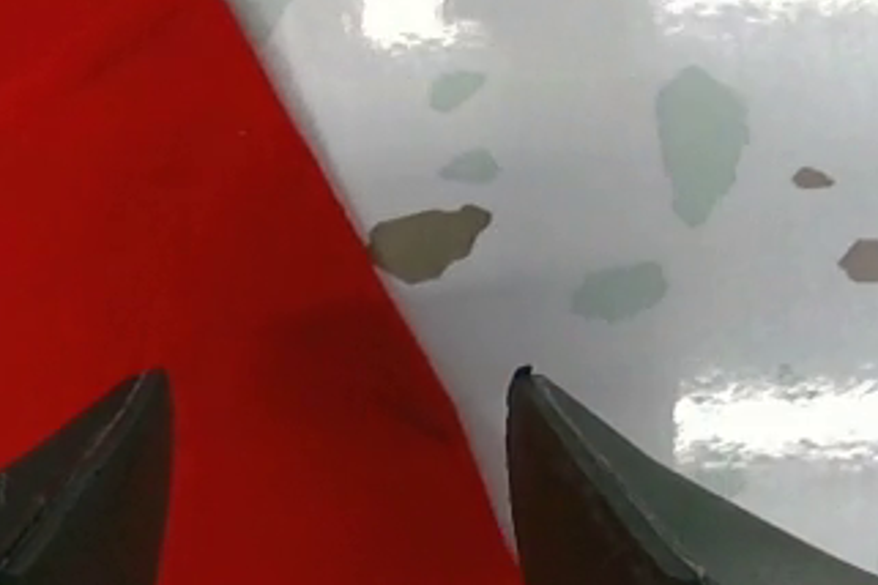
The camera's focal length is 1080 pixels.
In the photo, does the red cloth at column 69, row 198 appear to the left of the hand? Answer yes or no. yes
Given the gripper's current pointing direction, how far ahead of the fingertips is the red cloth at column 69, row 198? 3.4 cm.
